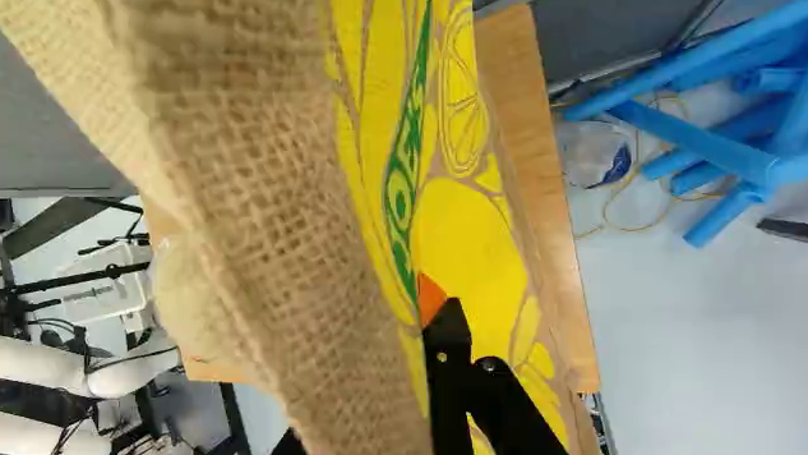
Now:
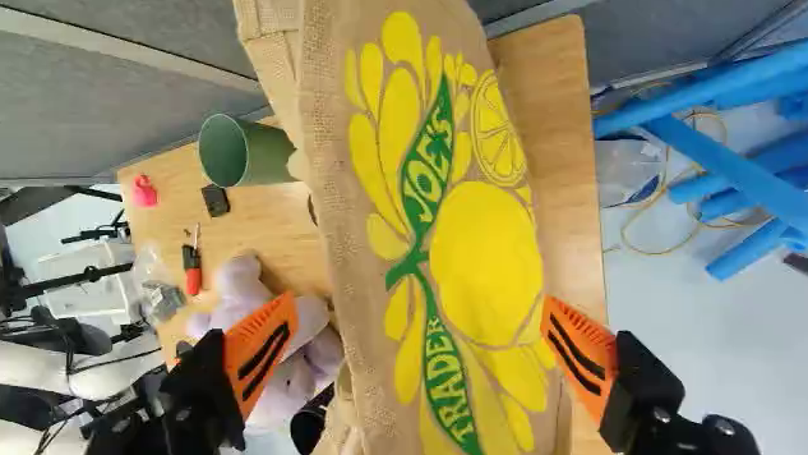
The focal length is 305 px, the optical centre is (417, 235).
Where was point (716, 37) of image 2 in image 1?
[661, 25]
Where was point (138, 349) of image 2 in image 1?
[155, 348]
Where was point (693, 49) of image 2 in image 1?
[643, 38]
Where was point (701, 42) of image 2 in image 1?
[648, 31]
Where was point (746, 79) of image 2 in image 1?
[694, 61]
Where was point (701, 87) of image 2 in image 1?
[656, 72]
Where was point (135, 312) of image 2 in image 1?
[149, 318]
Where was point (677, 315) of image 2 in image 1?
[663, 286]
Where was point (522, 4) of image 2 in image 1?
[482, 0]
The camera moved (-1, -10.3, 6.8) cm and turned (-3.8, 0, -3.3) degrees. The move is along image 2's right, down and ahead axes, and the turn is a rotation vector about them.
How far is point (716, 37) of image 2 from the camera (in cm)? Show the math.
In image 1: (661, 25)
Lens distortion: too large to triangulate
Depth by eye: about 61.7 cm
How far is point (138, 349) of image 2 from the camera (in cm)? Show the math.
In image 1: (155, 348)
Lens distortion: small
Corrected for the turn = (155, 348) rotated by (3.8, 0, 3.3) degrees = (155, 311)
Shift in y = 311 - 349 = -38 px
Pixels from centre = 311 - 235 = 76 px
Depth = (focal length * move down - pixels from centre * move ahead) / shift = (305 * (-10.3) - 76 * 6.8) / (-38) = (-3141.5 - 516.8) / (-38) = -3658.3 / (-38) = 96.3 cm
